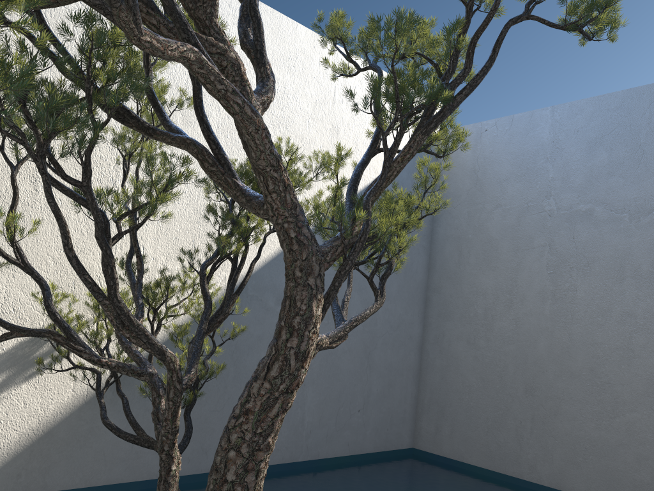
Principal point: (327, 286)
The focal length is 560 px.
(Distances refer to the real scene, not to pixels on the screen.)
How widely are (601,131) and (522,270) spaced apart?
3.60 feet

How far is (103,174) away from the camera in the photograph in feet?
9.82

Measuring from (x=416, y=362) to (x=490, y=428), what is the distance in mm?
822

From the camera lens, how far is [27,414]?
2.76m

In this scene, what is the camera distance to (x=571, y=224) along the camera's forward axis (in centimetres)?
401

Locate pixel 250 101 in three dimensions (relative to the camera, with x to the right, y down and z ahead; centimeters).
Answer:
(-23, -55, 167)

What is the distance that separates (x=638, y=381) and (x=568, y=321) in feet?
1.93

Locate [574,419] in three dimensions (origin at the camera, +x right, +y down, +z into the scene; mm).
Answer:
(1682, 904, 3840)

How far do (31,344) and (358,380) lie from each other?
234cm

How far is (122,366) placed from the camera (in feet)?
6.67

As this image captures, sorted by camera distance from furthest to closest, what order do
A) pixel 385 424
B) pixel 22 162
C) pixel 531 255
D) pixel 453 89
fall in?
pixel 385 424
pixel 531 255
pixel 22 162
pixel 453 89

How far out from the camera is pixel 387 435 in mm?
4577

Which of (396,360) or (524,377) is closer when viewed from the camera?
(524,377)

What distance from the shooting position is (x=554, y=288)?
13.3 ft

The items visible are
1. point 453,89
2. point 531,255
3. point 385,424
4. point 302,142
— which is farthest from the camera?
point 385,424

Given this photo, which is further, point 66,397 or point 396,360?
point 396,360

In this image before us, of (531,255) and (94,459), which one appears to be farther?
(531,255)

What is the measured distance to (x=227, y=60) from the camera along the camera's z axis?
163 cm

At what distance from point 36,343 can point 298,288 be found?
5.89ft

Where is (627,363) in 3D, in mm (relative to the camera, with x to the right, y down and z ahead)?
(1934, 495, 3636)

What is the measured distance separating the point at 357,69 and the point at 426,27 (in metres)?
0.36

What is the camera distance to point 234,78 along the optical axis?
165 cm

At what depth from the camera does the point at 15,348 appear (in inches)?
107
